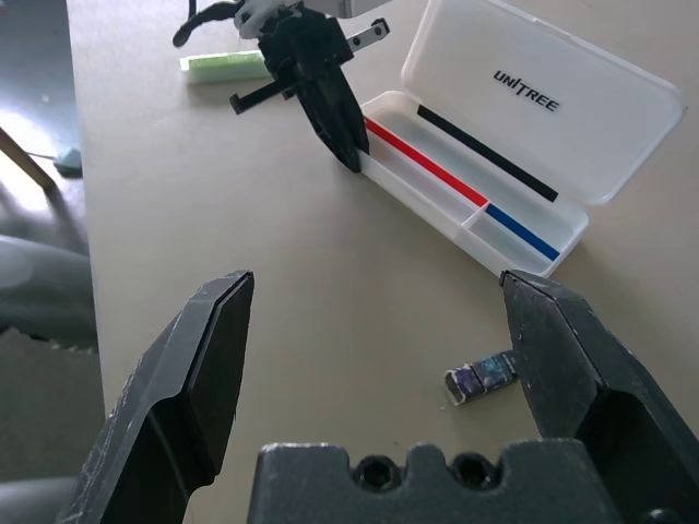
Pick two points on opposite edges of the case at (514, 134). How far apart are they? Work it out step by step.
Physical size ≈ 19.3 cm
Opposite edges: (405, 64), (611, 197)
Apparent size = sqrt((611 - 405)^2 + (197 - 64)^2) = 245 px
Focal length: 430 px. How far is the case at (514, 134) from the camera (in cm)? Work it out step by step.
Depth = focal length * physical size / apparent size = 430 * 19.3 / 245 = 33.9 cm
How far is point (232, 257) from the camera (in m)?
0.284
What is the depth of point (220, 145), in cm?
34.3
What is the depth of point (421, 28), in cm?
34.2
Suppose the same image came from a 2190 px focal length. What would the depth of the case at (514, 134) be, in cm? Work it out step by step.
Depth = focal length * physical size / apparent size = 2190 * 19.3 / 245 = 172.5 cm
